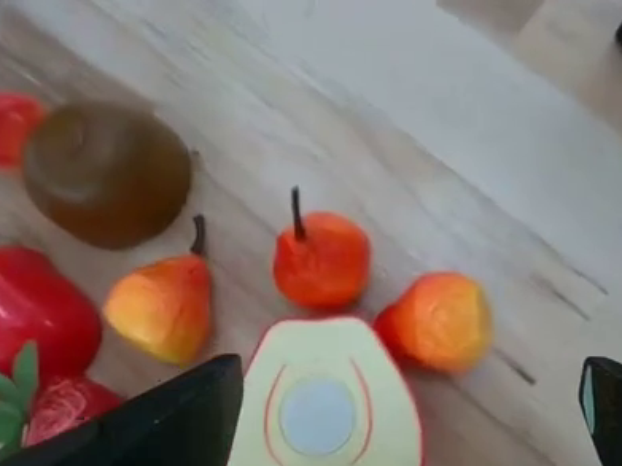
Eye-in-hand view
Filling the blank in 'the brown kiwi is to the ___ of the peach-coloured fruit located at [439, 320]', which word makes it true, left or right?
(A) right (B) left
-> (B) left
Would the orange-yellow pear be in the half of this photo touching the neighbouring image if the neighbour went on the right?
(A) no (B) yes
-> (A) no
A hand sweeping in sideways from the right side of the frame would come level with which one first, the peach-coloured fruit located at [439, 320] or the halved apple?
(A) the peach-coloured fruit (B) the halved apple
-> (A) the peach-coloured fruit
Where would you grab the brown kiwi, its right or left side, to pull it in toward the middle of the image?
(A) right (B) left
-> (A) right
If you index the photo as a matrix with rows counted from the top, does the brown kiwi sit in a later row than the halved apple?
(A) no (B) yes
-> (A) no
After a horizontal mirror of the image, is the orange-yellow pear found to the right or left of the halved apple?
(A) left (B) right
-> (B) right
